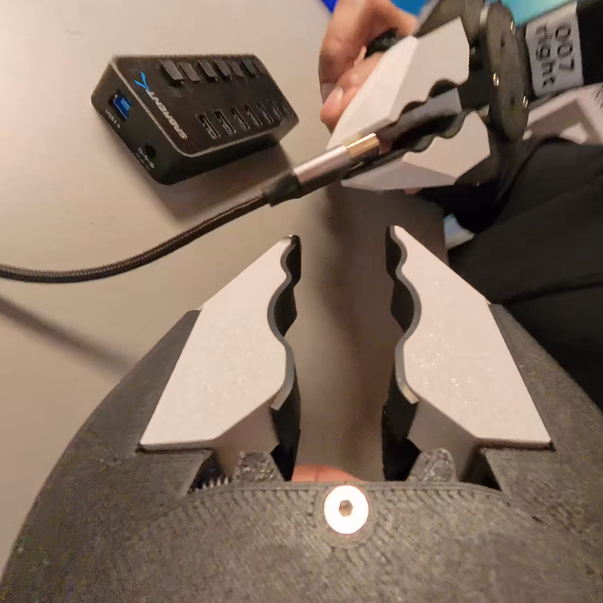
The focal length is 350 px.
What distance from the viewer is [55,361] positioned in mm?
129

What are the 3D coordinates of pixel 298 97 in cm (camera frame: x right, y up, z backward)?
(-0.1, 17.0, -28.0)

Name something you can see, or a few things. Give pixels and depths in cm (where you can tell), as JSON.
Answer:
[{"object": "black USB hub", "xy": [193, 115], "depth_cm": 16.7}, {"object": "grey metal connector shell", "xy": [320, 165], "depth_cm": 12.0}, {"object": "braided cable", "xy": [118, 267]}]

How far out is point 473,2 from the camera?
0.152 metres

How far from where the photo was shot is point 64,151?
150 mm

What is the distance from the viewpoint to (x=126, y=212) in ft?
0.521

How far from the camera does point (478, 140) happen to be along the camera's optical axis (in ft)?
0.541

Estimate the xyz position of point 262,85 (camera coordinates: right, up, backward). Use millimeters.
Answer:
(-23, 134, -211)

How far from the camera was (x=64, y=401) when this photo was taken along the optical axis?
0.127 metres

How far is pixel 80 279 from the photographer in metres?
0.131

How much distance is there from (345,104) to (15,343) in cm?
15.6

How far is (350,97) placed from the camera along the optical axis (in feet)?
0.516

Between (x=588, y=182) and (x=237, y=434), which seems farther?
(x=588, y=182)

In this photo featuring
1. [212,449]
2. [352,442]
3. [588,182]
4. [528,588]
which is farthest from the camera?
[588,182]

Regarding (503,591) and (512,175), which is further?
(512,175)

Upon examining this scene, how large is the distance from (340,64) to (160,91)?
0.279 ft

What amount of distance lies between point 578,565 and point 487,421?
2.3 cm
